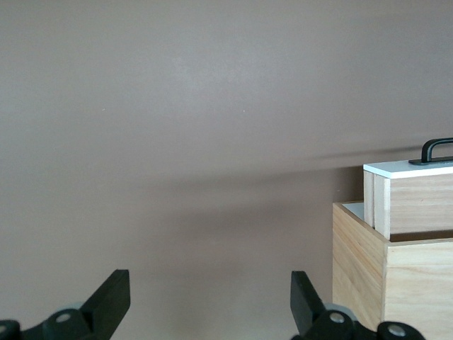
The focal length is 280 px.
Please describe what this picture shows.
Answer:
Two black gripper fingers point up in front of a plain greyish wall, with pale wooden boxes, the upper one with a white top and a black handle, at the right edge.
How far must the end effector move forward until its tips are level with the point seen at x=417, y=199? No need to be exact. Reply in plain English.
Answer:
About 24 centimeters, forward only.
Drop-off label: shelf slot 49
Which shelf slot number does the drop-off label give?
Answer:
The label gives shelf slot 49.
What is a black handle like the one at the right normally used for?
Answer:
Gripping and pulling or lifting.
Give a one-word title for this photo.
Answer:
Boxes
